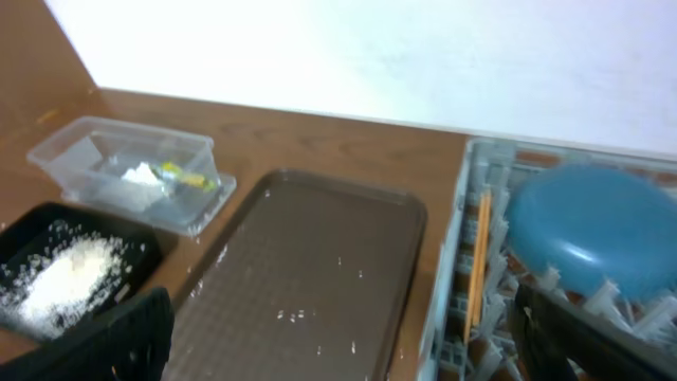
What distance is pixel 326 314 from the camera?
44.6 centimetres

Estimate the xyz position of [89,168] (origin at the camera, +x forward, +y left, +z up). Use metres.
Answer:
(0.688, 0.497, 0.040)

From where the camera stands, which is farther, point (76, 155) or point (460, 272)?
point (76, 155)

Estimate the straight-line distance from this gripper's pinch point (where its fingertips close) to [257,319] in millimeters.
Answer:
393

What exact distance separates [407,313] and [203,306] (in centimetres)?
27.5

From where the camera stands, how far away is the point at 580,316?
70 millimetres

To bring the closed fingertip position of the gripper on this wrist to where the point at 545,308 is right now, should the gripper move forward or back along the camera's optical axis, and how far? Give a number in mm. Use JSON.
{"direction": "back", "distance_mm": 17}

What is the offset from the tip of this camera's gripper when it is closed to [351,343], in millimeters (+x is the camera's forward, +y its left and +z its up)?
(321, -20, -153)

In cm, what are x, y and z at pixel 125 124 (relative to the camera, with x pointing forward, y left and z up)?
(63.9, 39.4, 12.1)

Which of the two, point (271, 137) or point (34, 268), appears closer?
point (34, 268)

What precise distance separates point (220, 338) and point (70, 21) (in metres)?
0.93

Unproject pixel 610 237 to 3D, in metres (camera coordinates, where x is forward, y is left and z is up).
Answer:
(0.378, -0.307, -0.054)

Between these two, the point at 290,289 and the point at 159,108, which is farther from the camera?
the point at 159,108

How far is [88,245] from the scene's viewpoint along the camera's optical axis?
1.845 ft

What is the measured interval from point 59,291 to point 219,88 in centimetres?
54.3

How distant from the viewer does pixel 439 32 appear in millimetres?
590

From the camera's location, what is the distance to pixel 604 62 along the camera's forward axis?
537mm

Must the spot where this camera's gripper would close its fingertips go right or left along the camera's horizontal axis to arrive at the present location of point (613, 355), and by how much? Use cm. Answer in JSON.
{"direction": "right", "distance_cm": 5.0}

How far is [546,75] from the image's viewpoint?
1.896 feet

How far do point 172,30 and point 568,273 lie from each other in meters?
0.88

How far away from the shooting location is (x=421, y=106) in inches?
27.31

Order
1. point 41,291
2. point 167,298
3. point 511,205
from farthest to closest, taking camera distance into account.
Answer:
point 41,291 → point 511,205 → point 167,298

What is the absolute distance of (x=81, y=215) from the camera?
58.7 centimetres

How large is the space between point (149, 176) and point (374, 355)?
0.50 metres

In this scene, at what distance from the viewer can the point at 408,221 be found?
545mm

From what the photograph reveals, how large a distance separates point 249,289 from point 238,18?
1.785 ft

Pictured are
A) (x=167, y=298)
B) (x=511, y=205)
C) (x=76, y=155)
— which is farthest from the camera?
(x=76, y=155)
